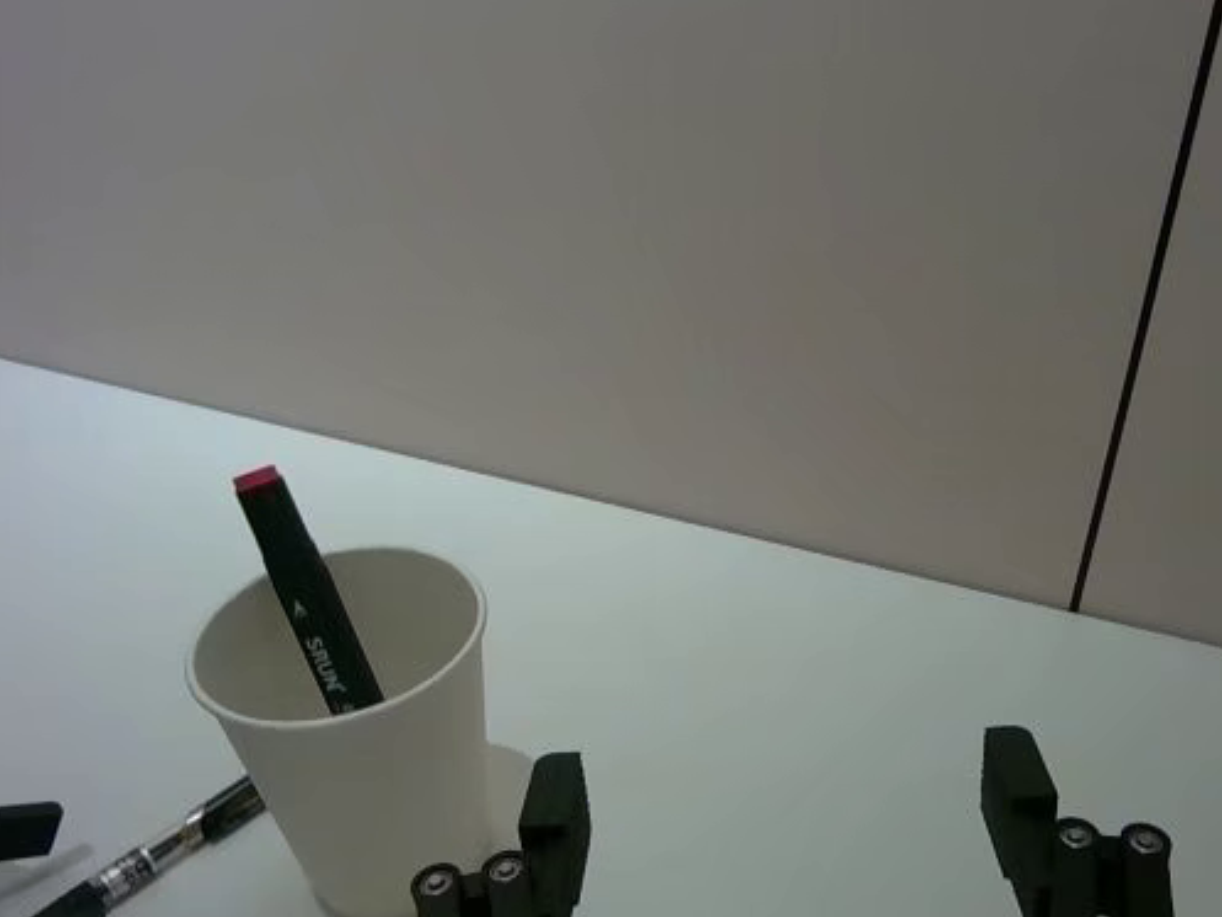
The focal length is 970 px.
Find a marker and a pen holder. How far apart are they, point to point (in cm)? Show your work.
Marker: pixel (301, 576), depth ≈ 31.9 cm
Pen holder: pixel (377, 792), depth ≈ 29.4 cm
Offset in the image plane ≈ 7.3 cm
Depth offset = 31.9 - 29.4 = 2.5 cm
Total distance = √(offset in the image plane² + depth offset²) = √(7.3² + 2.5²) = 7.7 cm
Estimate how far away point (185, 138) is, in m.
0.543
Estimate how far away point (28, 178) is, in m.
0.600
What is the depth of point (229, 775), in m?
0.399
